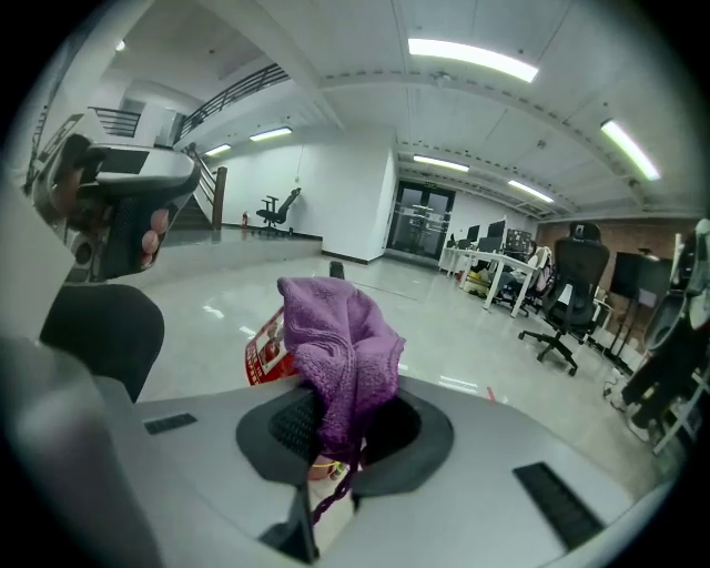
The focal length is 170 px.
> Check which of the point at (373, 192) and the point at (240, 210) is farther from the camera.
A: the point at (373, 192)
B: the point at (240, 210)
B
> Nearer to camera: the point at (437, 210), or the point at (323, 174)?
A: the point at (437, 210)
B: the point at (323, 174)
B
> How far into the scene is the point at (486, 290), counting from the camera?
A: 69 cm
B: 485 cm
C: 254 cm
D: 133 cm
C
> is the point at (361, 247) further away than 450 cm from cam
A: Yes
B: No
B
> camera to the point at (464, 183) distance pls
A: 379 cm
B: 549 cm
A
